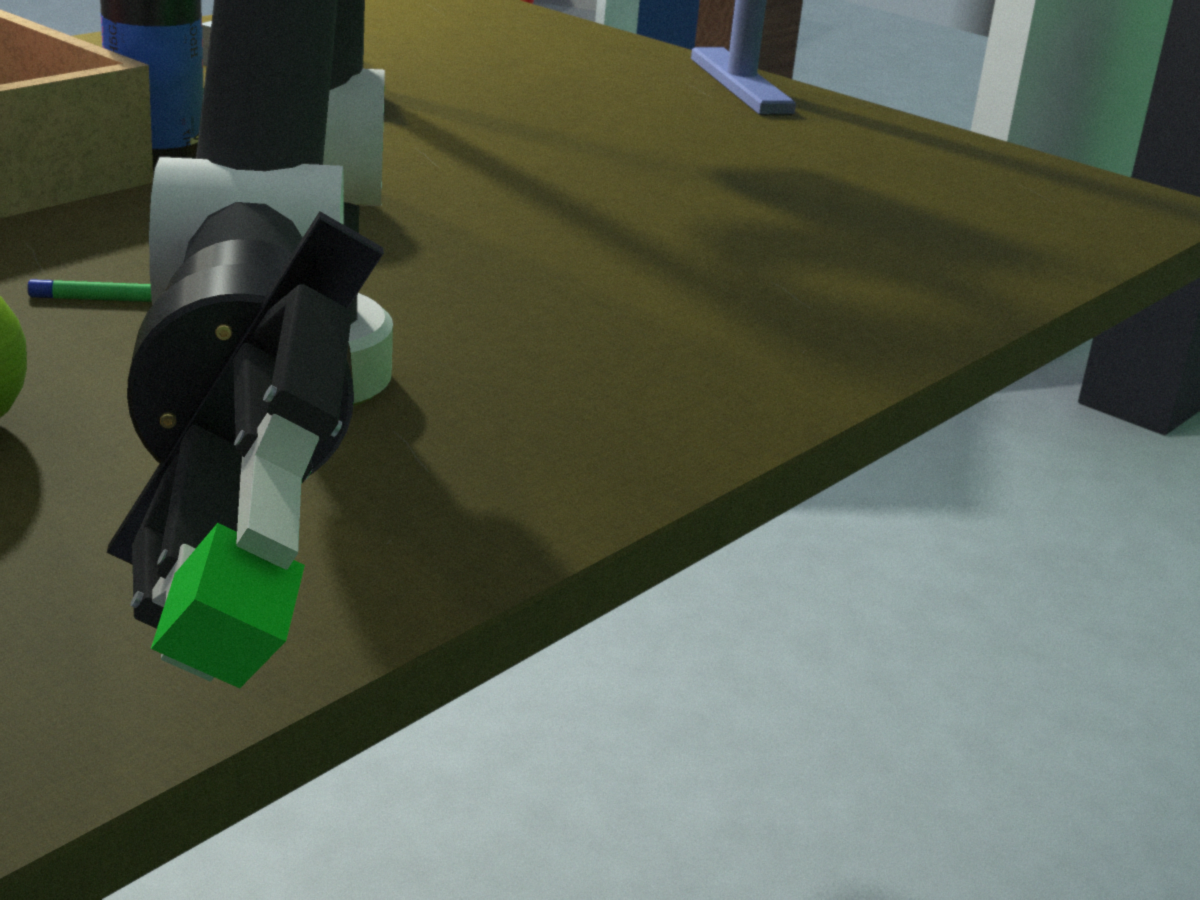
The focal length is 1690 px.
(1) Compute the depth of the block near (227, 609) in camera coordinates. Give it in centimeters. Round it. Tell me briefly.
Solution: The block near (227, 609) sits 40 cm from the camera.
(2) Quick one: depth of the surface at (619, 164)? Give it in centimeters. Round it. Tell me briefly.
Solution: The estimated depth of the surface at (619, 164) from the camera is 118 cm.
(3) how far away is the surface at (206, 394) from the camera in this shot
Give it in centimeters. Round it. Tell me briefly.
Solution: In this image, the depth of the surface at (206, 394) is roughly 51 cm.
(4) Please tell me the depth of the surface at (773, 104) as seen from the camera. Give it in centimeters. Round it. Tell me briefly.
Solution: The surface at (773, 104) lies at roughly 132 cm from the camera.
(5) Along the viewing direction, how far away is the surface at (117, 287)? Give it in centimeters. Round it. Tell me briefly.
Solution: The surface at (117, 287) is at a depth of 90 cm.
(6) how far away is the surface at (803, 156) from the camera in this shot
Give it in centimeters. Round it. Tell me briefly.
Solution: The camera is separated from the surface at (803, 156) by 123 cm.
